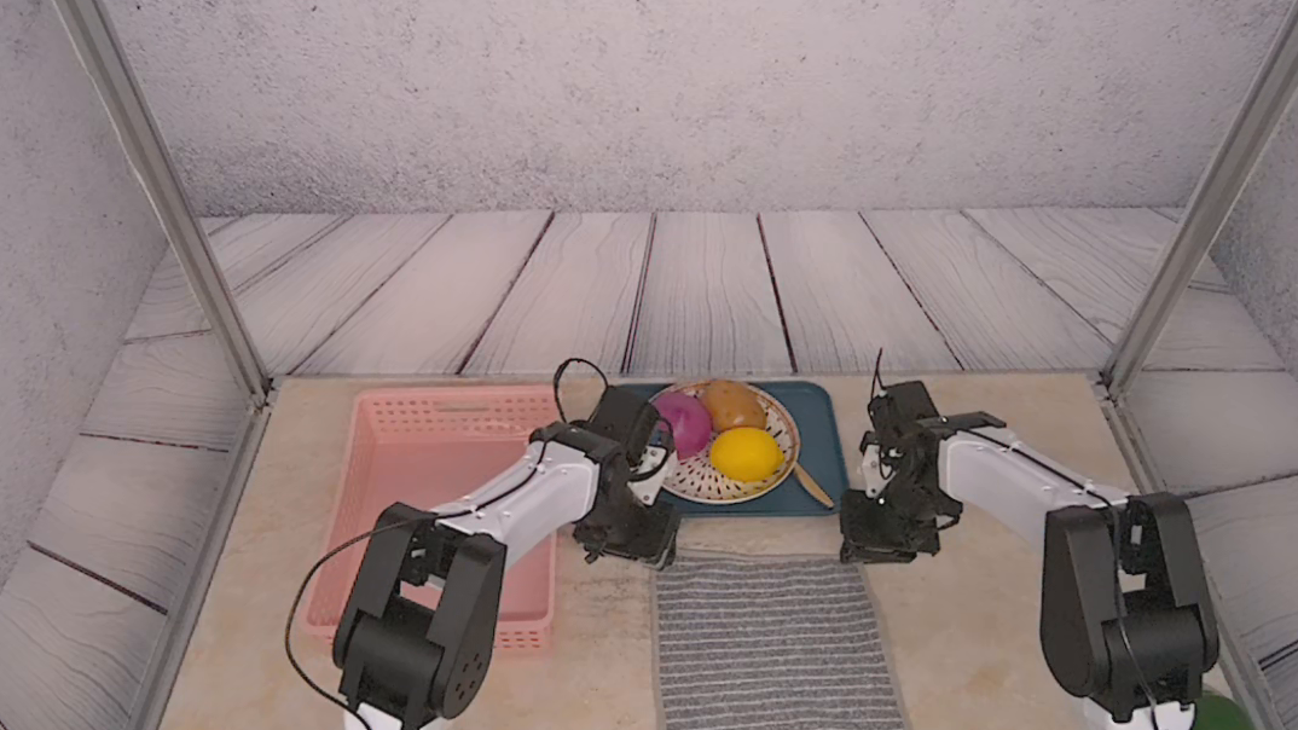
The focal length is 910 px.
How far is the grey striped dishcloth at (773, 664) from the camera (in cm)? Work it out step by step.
Opposite edges: (656, 664), (890, 664)
Physical size ~ 24.5 cm
Size in pixels = 890 - 656 = 234 px
Distance = focal length * physical size / size in pixels = 910 * 24.5 / 234 = 95.3 cm
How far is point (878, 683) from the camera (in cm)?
94.3
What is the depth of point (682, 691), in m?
0.941
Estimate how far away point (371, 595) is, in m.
0.616
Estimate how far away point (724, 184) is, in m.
1.052
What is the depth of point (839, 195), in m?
1.063
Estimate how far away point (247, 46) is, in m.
0.932
